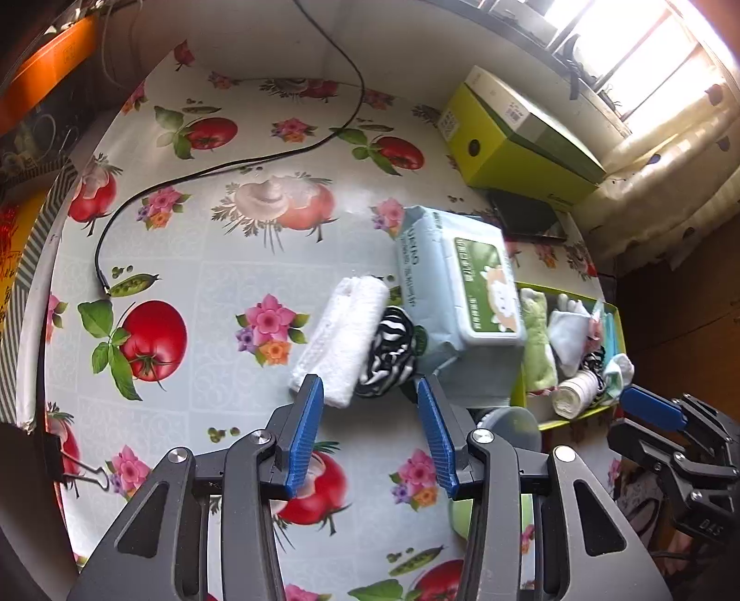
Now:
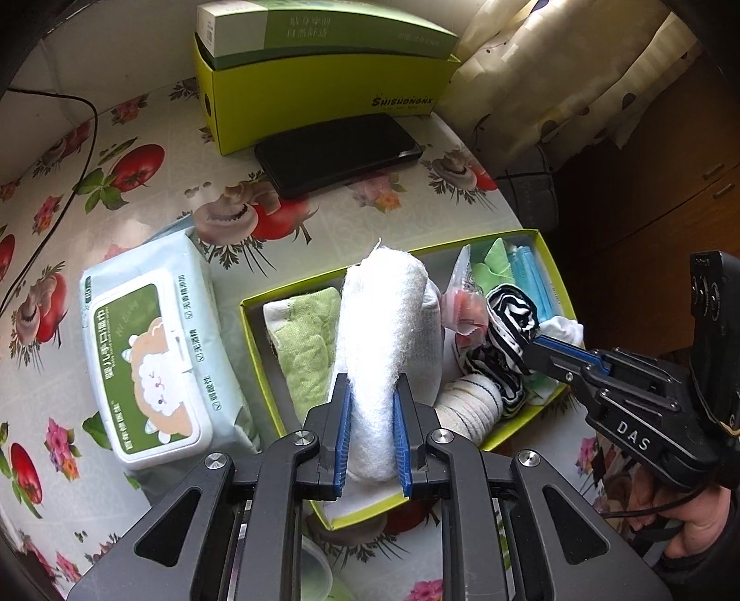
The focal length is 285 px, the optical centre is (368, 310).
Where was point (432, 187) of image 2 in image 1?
[568, 263]
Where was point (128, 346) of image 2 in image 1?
[484, 270]
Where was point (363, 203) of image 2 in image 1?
[540, 257]
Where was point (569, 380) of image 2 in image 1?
moved
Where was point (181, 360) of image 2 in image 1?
[512, 292]
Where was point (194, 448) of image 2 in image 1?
[516, 339]
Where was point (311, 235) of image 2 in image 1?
[519, 263]
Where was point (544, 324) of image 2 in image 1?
[618, 356]
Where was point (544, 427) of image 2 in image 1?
[599, 432]
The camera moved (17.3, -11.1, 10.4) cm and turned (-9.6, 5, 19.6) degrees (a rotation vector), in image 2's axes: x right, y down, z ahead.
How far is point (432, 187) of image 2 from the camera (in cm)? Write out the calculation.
Same point in image 1: (568, 263)
Lens distortion: too large to triangulate
Depth ≈ 27.2 cm
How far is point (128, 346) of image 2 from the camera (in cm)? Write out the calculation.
Same point in image 1: (484, 270)
Lens distortion: too large to triangulate
Depth ≈ 10.5 cm
